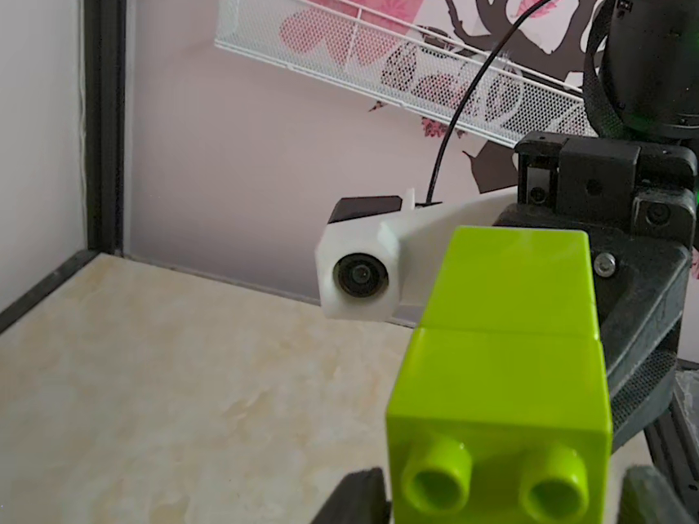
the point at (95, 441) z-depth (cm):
58.1
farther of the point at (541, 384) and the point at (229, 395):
point at (229, 395)
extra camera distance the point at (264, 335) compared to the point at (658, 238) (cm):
55.3
